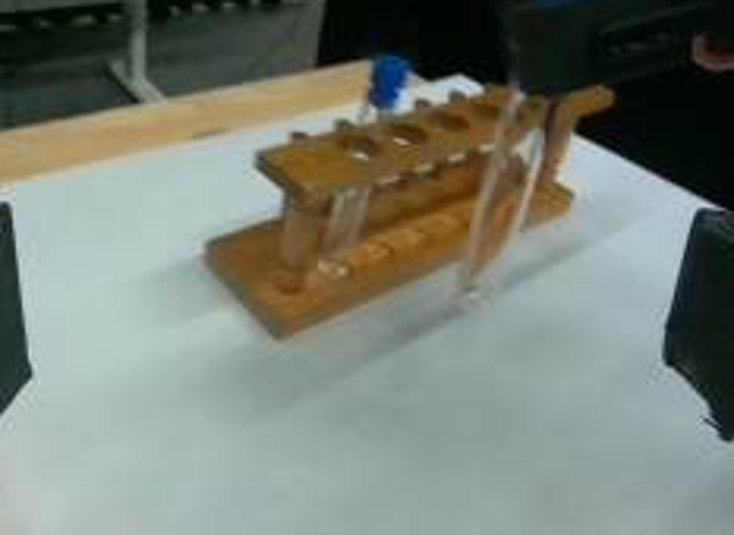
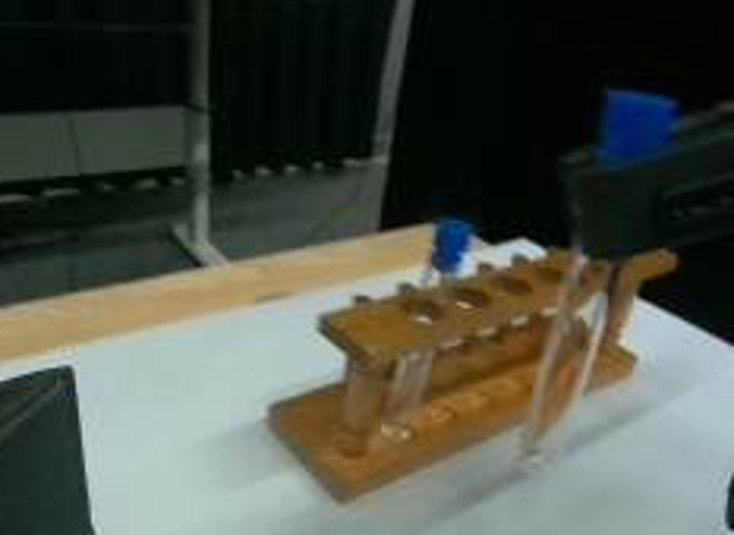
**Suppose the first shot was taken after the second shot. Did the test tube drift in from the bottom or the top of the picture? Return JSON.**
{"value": "the bottom"}

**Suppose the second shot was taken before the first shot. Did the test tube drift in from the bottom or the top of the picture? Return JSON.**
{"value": "the bottom"}

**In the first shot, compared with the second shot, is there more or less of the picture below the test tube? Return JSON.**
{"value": "more"}

